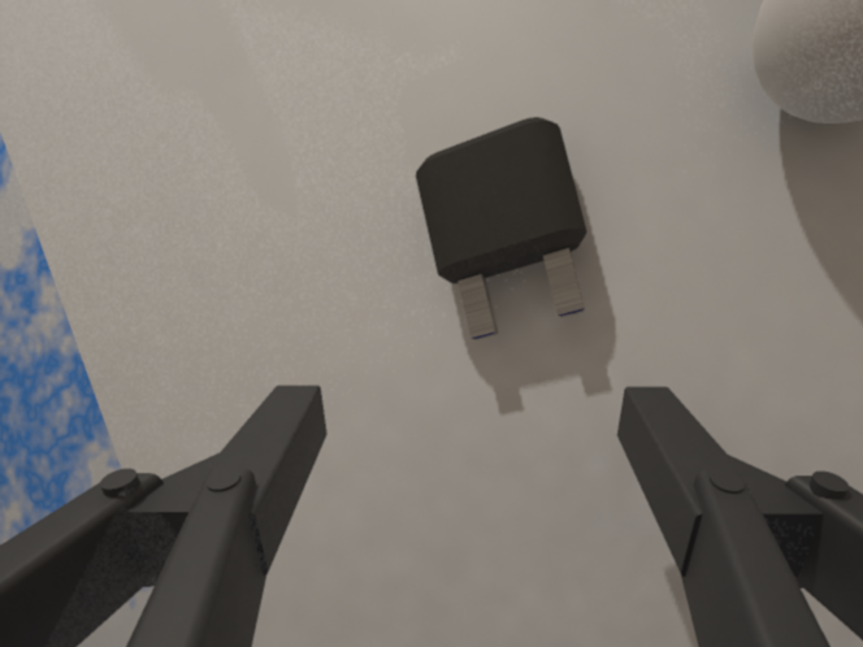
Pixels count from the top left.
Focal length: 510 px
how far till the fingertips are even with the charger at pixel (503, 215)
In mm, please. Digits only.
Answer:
30
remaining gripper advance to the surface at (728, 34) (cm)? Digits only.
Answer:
5.1
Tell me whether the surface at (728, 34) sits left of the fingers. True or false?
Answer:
false
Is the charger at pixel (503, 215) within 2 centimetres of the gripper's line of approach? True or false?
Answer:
false
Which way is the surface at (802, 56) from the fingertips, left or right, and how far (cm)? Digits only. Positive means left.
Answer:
-6.0
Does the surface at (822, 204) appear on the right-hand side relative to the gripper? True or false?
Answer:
true
